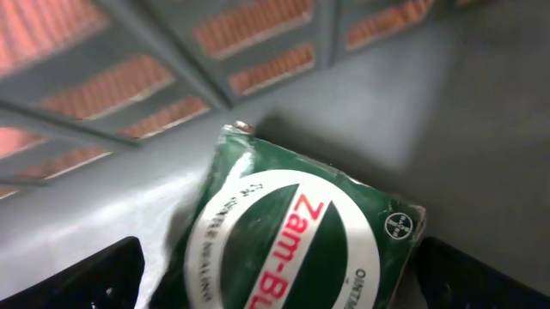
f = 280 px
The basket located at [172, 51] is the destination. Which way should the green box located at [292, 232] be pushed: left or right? left
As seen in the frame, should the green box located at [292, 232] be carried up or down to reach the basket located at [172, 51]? up
